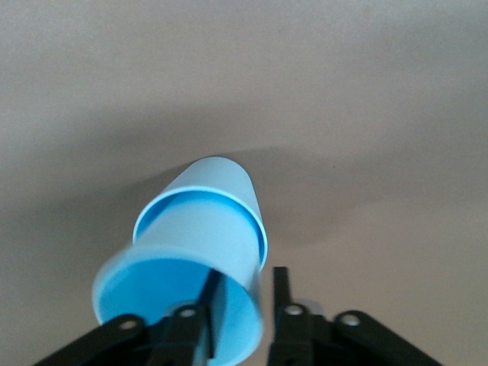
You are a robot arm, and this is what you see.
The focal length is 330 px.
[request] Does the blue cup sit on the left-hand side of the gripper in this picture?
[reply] yes
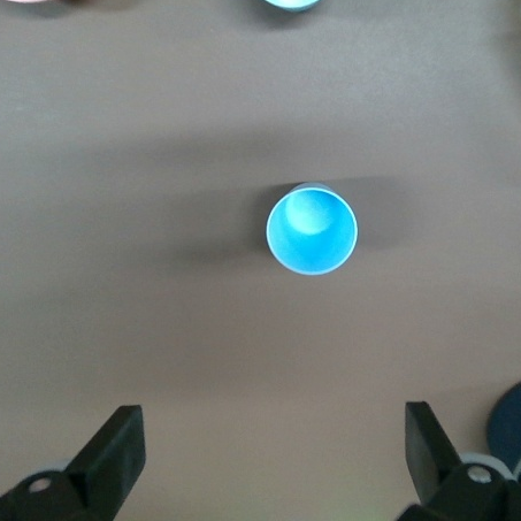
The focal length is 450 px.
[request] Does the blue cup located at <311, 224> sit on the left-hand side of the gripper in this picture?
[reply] no
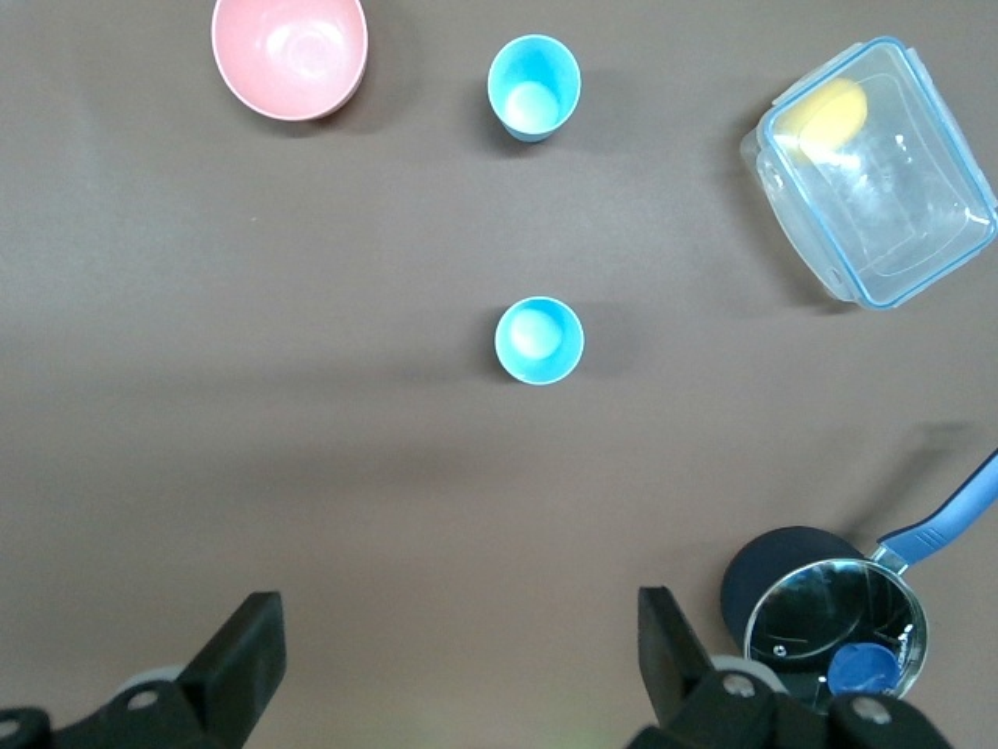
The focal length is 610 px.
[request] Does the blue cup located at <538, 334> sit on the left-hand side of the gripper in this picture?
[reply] no
